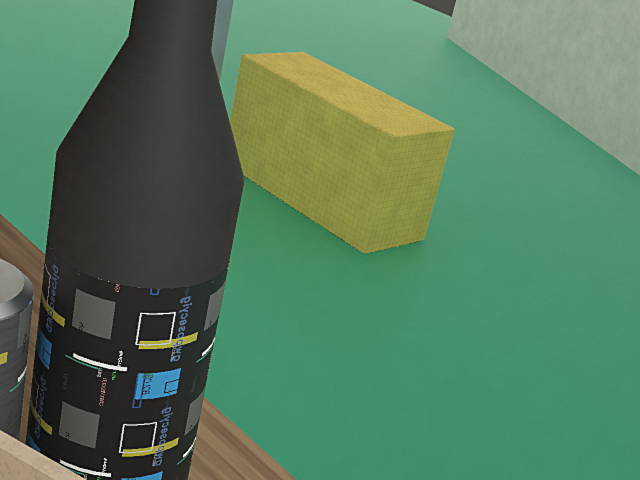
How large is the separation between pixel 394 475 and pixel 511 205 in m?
1.594

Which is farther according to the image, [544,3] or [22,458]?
[544,3]

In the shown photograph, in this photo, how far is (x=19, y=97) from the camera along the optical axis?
3.331 meters

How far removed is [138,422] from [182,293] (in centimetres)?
6.2

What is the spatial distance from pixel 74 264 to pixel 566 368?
7.207 ft

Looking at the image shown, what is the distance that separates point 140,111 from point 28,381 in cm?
25.6

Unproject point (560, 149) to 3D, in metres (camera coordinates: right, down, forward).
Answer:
(0.936, -0.352, 4.031)

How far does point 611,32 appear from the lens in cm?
412.8

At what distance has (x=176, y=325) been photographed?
1.367 ft

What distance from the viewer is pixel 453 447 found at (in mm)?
2082

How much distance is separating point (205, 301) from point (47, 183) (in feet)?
8.133

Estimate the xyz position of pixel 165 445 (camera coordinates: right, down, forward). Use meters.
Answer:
(-0.067, 0.088, 0.446)

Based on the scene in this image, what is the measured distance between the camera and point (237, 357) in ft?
7.269

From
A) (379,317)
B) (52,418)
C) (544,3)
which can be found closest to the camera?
(52,418)

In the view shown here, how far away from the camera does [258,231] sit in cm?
280.0

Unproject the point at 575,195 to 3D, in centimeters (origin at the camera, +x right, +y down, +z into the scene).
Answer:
(88.5, -15.4, 358.8)

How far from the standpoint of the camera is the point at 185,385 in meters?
0.437

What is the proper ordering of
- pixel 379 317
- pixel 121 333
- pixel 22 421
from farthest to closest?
pixel 379 317
pixel 22 421
pixel 121 333

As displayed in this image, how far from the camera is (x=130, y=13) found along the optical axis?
4.518m

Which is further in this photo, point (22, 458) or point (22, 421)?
point (22, 421)

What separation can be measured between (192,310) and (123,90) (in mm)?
93

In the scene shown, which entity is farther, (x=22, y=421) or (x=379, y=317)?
(x=379, y=317)

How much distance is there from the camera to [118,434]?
0.431 metres
